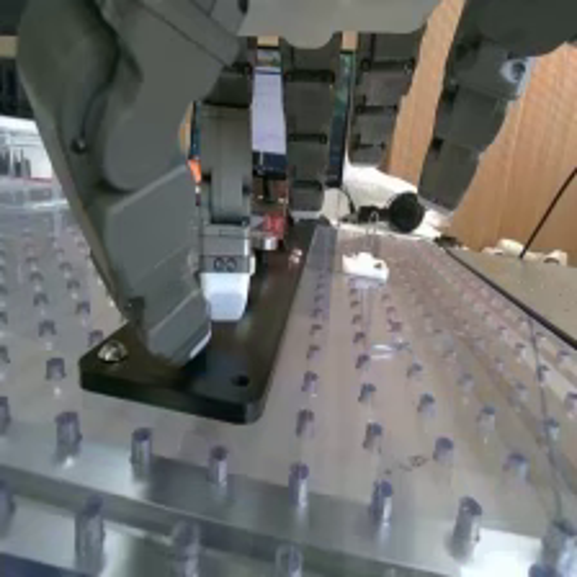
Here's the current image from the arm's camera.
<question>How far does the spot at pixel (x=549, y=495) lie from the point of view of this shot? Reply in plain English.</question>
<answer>Seen from the camera, the spot at pixel (x=549, y=495) lies at a depth of 11.0 centimeters.</answer>
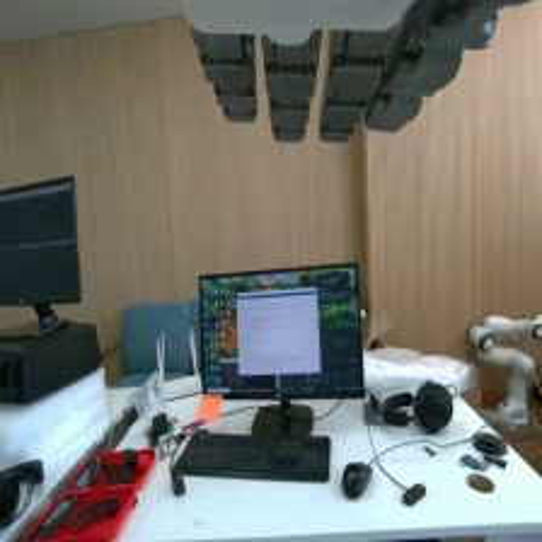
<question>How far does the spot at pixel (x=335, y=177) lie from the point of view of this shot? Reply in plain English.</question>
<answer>Seen from the camera, the spot at pixel (x=335, y=177) lies at a depth of 274.8 centimeters.</answer>
